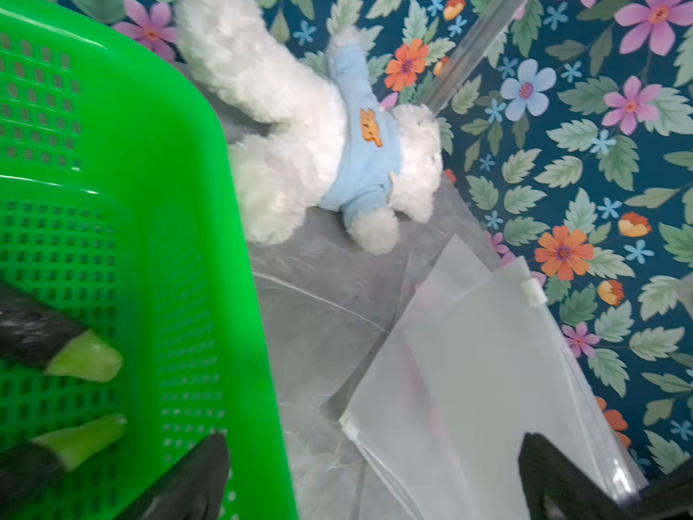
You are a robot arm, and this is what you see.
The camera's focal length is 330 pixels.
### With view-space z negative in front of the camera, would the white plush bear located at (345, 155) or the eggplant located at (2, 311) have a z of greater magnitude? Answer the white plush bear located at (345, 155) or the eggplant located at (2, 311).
The white plush bear

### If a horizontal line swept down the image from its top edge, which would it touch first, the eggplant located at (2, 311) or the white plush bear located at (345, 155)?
The white plush bear

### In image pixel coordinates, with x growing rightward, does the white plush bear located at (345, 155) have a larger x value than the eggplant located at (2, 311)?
Yes

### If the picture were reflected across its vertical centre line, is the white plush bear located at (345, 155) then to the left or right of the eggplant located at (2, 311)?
Left

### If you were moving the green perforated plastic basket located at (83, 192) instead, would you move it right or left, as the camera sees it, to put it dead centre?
Right

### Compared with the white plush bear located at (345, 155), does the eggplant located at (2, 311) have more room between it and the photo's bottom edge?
No

